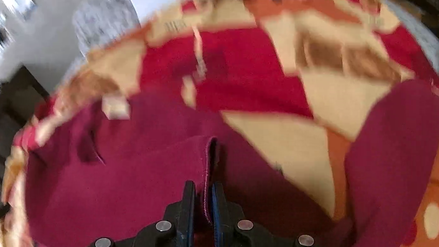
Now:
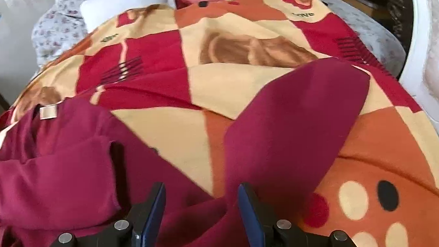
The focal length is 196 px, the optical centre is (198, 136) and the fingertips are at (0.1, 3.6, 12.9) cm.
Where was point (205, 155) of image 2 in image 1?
[328, 175]
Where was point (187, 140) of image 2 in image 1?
[311, 157]
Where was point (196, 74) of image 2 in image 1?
[309, 82]
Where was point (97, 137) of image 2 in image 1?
[200, 144]
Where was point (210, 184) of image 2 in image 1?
[333, 207]
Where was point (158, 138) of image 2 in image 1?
[280, 155]
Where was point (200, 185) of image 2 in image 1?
[324, 208]
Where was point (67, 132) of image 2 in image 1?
[150, 136]
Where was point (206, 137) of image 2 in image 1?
[328, 154]
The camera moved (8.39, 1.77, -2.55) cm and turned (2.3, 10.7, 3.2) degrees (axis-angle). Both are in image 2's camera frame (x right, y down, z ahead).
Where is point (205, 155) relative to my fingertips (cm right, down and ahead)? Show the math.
In image 1: (328, 175)
Lens distortion: too large to triangulate
Depth by eye ≈ 18.8 cm
Right of the camera = (x - centre x) × depth / focal length = (205 - 198) × 18.8 / 196 = 0.7 cm
Down from the camera = (y - centre y) × depth / focal length = (155 - 136) × 18.8 / 196 = 1.8 cm
Offset = (right, down, depth) - fingertips = (0.7, 1.8, 18.8) - (0.1, 3.6, 12.9) = (0.6, -1.8, 5.9) cm
Between the fingers? no
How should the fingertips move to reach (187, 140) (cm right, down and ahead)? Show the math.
In image 1: (311, 157)
Lens distortion: too large to triangulate
Depth by eye ≈ 19.6 cm
Right of the camera = (x - centre x) × depth / focal length = (187 - 198) × 19.6 / 196 = -1.1 cm
Down from the camera = (y - centre y) × depth / focal length = (140 - 136) × 19.6 / 196 = 0.4 cm
Offset = (right, down, depth) - fingertips = (-1.1, 0.4, 19.6) - (0.1, 3.6, 12.9) = (-1.2, -3.2, 6.7) cm
Between the fingers? no
